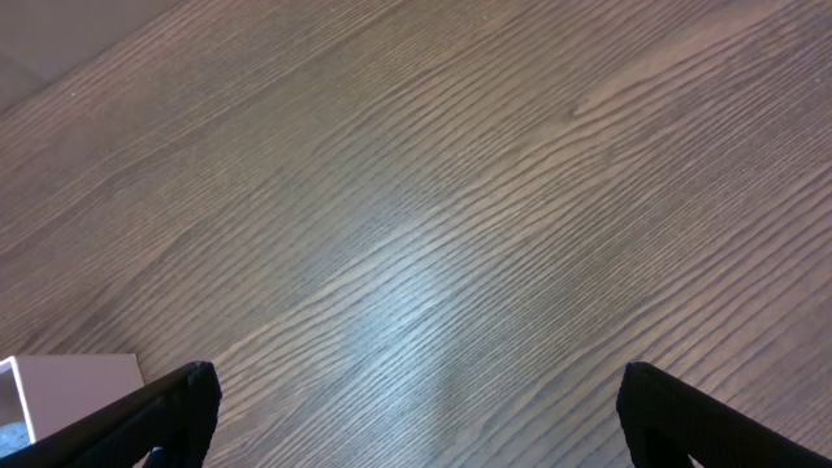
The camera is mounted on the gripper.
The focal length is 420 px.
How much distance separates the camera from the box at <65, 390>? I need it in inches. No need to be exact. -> 11 inches
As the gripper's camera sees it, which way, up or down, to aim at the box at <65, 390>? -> Down
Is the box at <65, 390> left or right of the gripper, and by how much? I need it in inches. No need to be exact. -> Left: 9 inches
